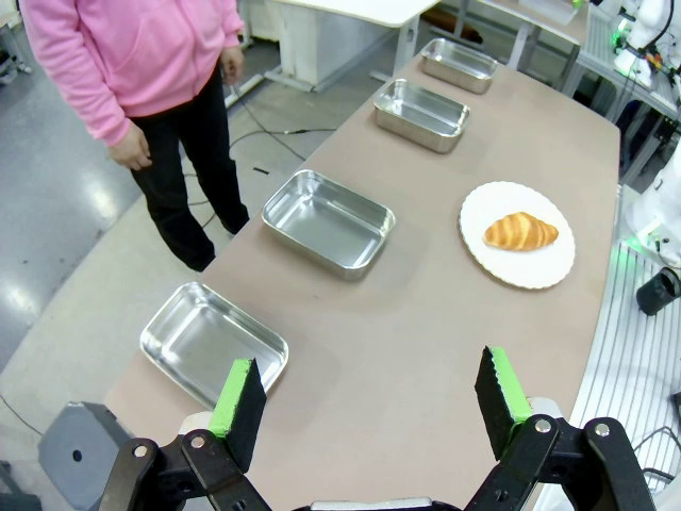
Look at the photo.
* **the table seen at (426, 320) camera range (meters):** 0.553
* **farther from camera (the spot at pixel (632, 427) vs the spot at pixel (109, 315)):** spot at pixel (109, 315)
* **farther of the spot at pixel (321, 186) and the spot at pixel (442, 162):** spot at pixel (442, 162)
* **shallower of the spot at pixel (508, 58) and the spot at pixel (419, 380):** spot at pixel (419, 380)
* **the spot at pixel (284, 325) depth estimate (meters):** 0.540
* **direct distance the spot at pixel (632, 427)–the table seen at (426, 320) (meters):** 0.551
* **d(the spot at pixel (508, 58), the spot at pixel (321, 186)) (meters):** 2.710
